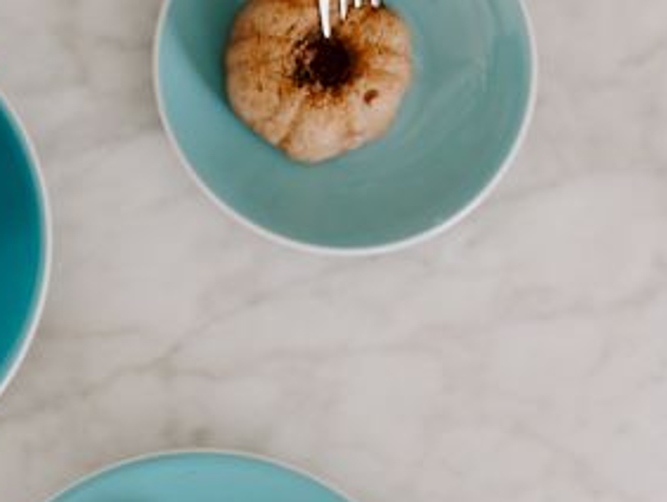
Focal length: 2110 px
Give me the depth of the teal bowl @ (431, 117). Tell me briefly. The estimated depth of the teal bowl @ (431, 117) from the camera is 66.9 cm.
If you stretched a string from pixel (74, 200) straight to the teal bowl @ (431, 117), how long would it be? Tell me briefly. Pixel (74, 200) and the teal bowl @ (431, 117) are 11.7 cm apart.
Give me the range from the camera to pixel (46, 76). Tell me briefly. From the lens, pixel (46, 76) is about 68.7 cm away.
